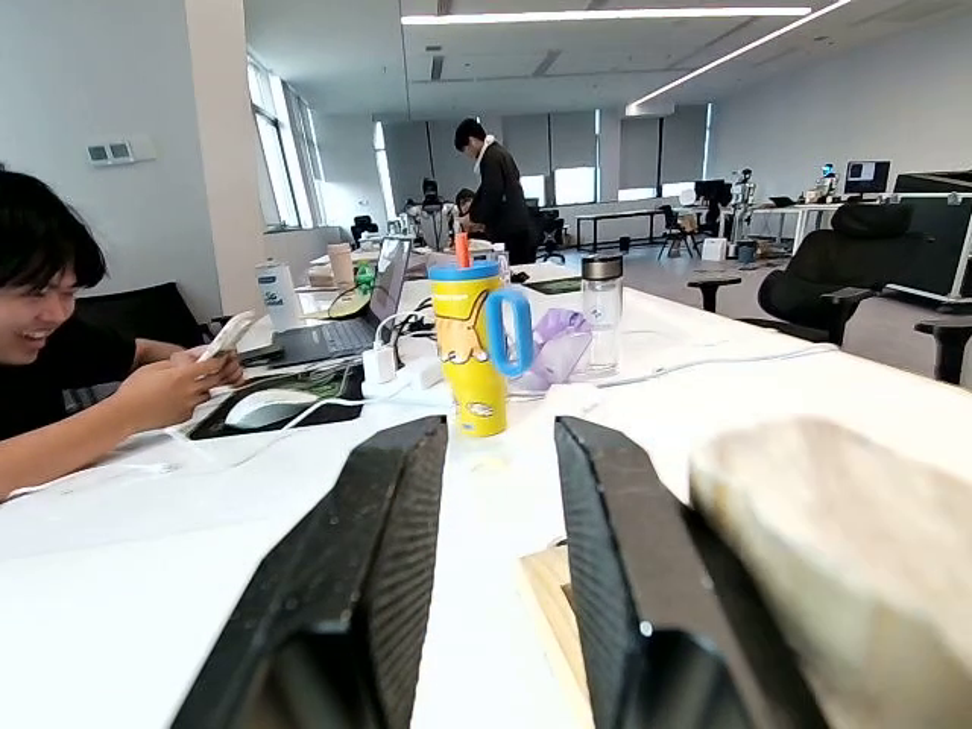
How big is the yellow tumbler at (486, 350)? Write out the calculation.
Actual span ≈ 21.0 cm
Edges: (475, 263), (497, 433)
Span in the image = √((497 - 475)² + (433 - 263)²) = 171 px
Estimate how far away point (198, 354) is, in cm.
72.3
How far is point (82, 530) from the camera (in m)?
0.45
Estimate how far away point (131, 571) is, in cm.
38.8
